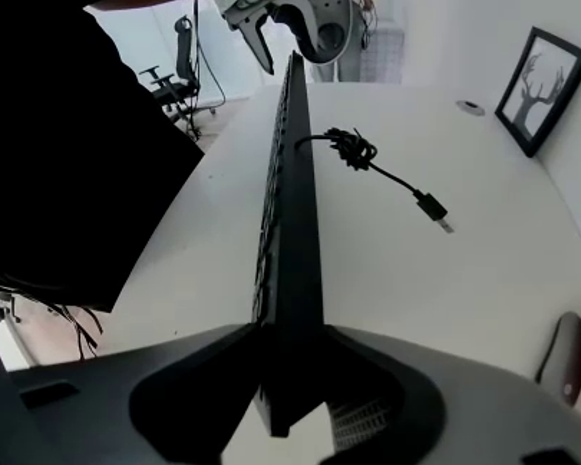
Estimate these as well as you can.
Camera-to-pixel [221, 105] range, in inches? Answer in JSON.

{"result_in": 92.4}

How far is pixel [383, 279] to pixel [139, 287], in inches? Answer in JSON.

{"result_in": 10.4}

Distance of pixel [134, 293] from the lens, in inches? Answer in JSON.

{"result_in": 8.6}

